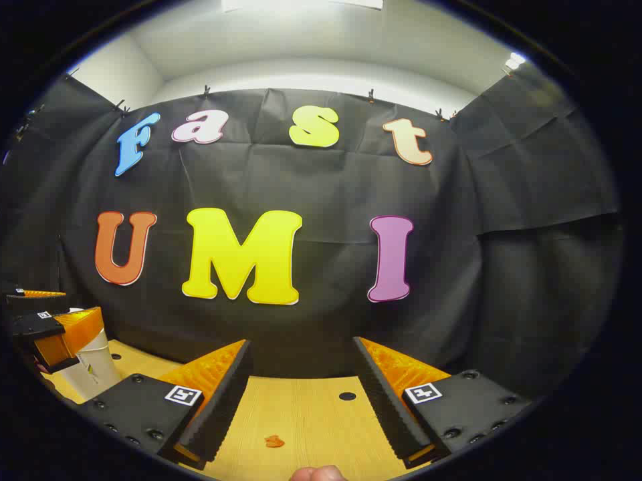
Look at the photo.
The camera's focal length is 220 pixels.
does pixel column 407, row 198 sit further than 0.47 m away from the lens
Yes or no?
Yes

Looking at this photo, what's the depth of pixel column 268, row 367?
Somewhere near 56.1 cm.

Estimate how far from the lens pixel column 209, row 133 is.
Roughly 61.5 cm.

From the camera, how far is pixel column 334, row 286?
About 58.6 cm from the camera.

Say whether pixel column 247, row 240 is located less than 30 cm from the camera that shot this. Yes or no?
No

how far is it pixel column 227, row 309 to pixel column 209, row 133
Around 69.1 cm, point to point.

